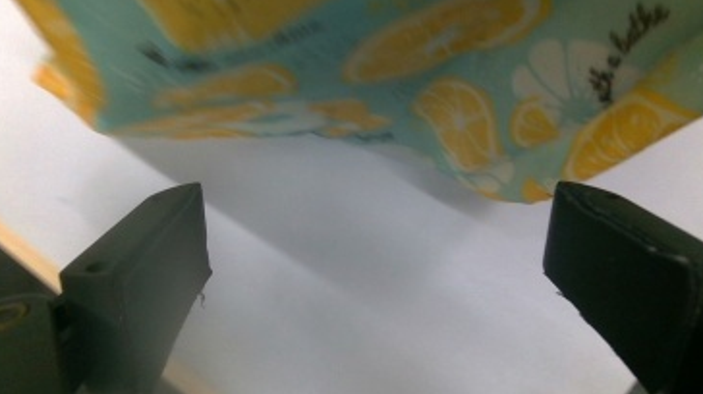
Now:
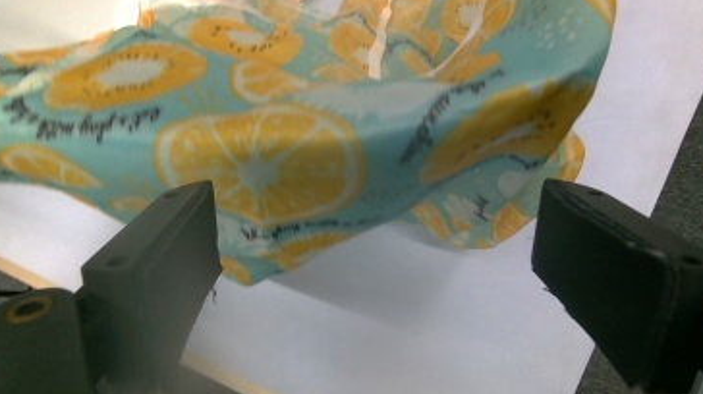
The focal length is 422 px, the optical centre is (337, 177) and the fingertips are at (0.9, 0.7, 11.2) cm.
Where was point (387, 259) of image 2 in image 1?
[374, 204]
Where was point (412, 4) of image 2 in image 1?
out of view
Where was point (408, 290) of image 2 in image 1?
[397, 259]
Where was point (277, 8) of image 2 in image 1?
out of view
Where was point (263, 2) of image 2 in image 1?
out of view
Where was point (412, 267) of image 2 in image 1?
[404, 222]
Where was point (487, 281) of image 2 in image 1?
[502, 262]
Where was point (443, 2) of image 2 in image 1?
out of view
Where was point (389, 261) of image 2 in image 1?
[375, 207]
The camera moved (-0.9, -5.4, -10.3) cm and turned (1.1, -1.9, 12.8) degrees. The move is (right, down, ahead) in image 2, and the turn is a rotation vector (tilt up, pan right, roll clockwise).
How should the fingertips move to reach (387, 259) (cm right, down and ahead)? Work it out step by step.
Same point in image 1: (374, 204)
Lens distortion: small
Corrected for the turn = (374, 204) rotated by (-1.1, 1.9, -12.8) degrees = (394, 202)
Disparity in y = 202 - 259 = -57 px
Pixels from centre = 202 - 177 = 25 px
Depth = (focal length * move down - pixels from centre * move ahead) / disparity = (422 * (-5.4) - 25 * (-10.3)) / (-57) = (-2278.8 - (-257.5)) / (-57) = -2021.3 / (-57) = 35.5 cm
Right of the camera = (x - centre x) * depth / focal length = (387 - 337) * 35.5 / 422 = 4.2 cm
Down from the camera = (y - centre y) * depth / focal length = (259 - 177) * 35.5 / 422 = 6.9 cm
From the fingertips = (right, down, depth) - fingertips = (4.2, 6.9, 35.5) - (0.9, 0.7, 11.2) = (3.3, 6.2, 24.3) cm
Is that point where the fingertips would close? no
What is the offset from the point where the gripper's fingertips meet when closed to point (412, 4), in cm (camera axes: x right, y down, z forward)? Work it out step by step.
Same point in image 1: out of view, so can't triangulate
Depth by eye ≈ 32.3 cm
Right of the camera = (x - centre x) * depth / focal length = (412 - 337) * 32.3 / 422 = 5.7 cm
Down from the camera = (y - centre y) * depth / focal length = (4 - 177) * 32.3 / 422 = -13.2 cm
From the fingertips = (right, down, depth) - fingertips = (5.7, -13.2, 32.3) - (0.9, 0.7, 11.2) = (4.8, -13.9, 21.1) cm
Is that point where the fingertips would close? no
